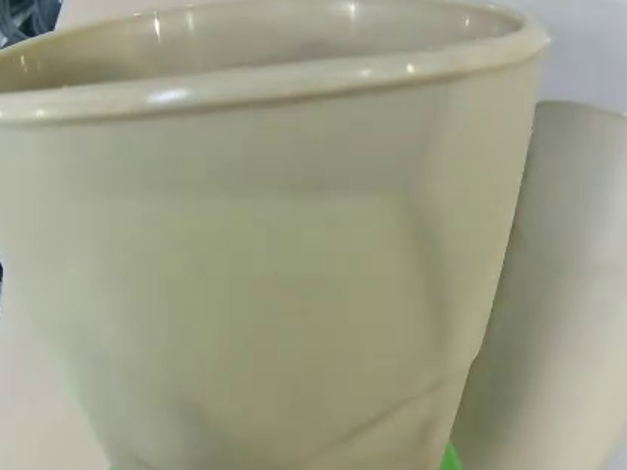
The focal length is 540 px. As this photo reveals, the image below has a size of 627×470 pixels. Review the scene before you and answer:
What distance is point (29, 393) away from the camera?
0.996 ft

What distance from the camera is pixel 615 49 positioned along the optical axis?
239 millimetres

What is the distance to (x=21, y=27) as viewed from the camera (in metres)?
0.503

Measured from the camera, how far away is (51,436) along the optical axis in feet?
0.969

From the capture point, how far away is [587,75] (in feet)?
0.792

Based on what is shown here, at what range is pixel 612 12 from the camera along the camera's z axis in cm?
24.1

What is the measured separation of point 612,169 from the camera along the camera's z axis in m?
0.150

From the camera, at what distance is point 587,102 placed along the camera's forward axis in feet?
0.788

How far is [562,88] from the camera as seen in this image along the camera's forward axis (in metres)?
0.244
